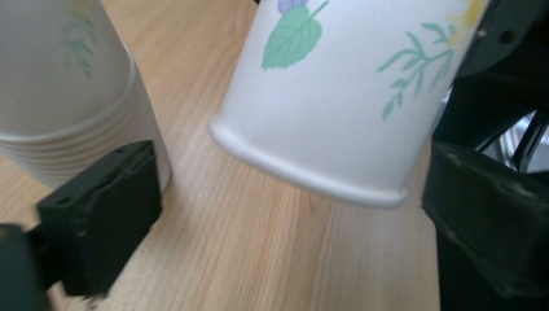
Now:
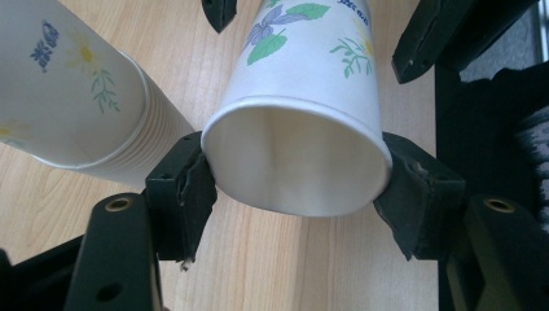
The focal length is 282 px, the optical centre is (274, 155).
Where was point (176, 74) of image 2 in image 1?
[167, 104]
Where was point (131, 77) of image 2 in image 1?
[119, 53]
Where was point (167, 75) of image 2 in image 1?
[157, 103]
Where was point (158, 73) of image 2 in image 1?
[148, 99]
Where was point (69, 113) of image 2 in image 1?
[20, 42]
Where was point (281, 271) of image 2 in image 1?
out of view
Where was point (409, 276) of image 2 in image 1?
out of view
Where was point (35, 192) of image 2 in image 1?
out of view
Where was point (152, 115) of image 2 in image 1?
[127, 107]
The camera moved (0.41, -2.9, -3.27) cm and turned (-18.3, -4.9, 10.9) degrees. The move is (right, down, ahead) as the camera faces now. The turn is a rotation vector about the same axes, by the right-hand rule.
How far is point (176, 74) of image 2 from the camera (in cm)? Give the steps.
In image 1: (167, 104)
Lens distortion: small
Corrected for the turn = (167, 104) rotated by (18.3, 4.9, -10.9) degrees = (167, 27)
Disparity in y = 27 - 74 = -47 px
Pixels from centre = 27 - 155 = -128 px
Depth = (focal length · move down - pixels from centre · move ahead) / disparity = (282 · (-2.9) - (-128) · (-3.27)) / (-47) = (-817.8 - 418.56) / (-47) = -1236.36 / (-47) = 26.3 cm
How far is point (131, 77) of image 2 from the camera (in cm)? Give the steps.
In image 1: (119, 53)
Lens distortion: small
Corrected for the turn = (119, 53) rotated by (18.3, 4.9, -10.9) degrees = (99, -21)
Disparity in y = -21 - 77 = -98 px
Pixels from centre = -21 - 155 = -176 px
Depth = (focal length · move down - pixels from centre · move ahead) / disparity = (282 · (-2.9) - (-176) · (-3.27)) / (-98) = (-817.8 - 575.52) / (-98) = -1393.32 / (-98) = 14.2 cm
